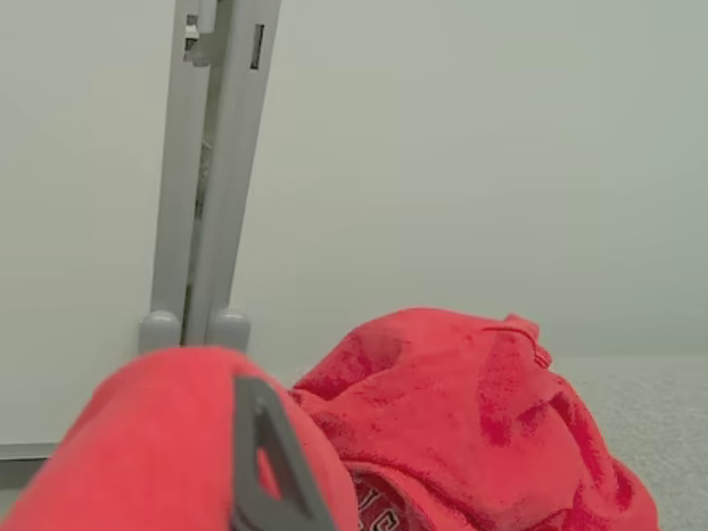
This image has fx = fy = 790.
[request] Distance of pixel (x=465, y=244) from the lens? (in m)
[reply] 0.825 m
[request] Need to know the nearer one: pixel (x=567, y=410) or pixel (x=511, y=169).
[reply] pixel (x=567, y=410)
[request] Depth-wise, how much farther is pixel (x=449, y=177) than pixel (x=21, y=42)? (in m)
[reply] 0.196 m
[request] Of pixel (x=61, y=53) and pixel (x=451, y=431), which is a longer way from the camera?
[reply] pixel (x=61, y=53)
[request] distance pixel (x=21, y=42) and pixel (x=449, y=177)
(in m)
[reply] 0.405 m
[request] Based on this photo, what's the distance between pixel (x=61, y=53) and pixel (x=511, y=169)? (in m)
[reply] 0.431 m
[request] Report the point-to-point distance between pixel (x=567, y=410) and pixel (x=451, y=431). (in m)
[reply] 0.076 m
